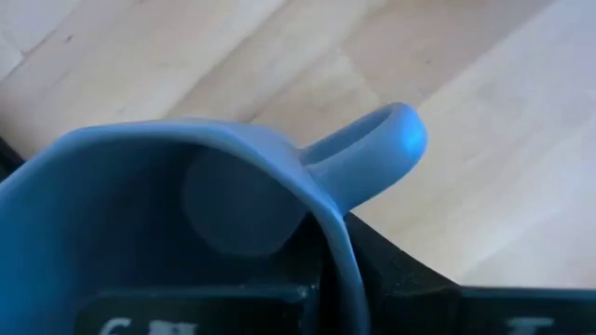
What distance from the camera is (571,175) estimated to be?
0.528ft

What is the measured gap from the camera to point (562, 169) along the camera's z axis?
160mm

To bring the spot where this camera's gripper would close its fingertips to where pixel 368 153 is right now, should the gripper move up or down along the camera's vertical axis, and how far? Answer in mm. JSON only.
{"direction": "up", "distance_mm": 24}

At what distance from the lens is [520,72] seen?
5.88 inches

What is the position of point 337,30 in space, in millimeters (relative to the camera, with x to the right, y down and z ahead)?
(18, -68, 144)

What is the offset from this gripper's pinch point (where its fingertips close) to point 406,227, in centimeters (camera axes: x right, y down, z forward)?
(4.8, 1.2, 5.7)

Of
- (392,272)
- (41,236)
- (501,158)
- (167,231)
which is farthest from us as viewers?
(501,158)

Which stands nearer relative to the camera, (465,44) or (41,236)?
(41,236)

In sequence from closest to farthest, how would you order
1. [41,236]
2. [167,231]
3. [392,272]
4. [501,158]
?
1. [392,272]
2. [41,236]
3. [167,231]
4. [501,158]

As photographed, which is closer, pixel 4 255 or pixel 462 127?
pixel 4 255

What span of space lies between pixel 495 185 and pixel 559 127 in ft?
0.141

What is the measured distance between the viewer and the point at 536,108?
15.3 cm

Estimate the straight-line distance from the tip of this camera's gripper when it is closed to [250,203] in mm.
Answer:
52

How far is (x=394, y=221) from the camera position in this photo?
0.165m

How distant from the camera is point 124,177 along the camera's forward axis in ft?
0.341

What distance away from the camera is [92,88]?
0.486 feet

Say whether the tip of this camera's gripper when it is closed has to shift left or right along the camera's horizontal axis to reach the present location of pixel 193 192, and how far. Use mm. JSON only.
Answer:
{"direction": "left", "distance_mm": 63}

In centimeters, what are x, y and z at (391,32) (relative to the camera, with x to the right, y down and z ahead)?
(4.4, -6.7, 14.5)

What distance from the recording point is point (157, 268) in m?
0.128

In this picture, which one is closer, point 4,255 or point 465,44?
point 4,255

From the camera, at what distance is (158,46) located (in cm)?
14.5

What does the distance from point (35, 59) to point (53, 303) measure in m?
0.120

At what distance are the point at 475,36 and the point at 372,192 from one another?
0.112 metres

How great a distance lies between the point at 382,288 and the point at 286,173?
0.105ft

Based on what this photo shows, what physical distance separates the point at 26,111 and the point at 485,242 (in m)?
0.253

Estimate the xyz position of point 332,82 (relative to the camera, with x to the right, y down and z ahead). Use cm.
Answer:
(1.6, -4.4, 14.9)

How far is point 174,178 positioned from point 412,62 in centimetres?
12.7
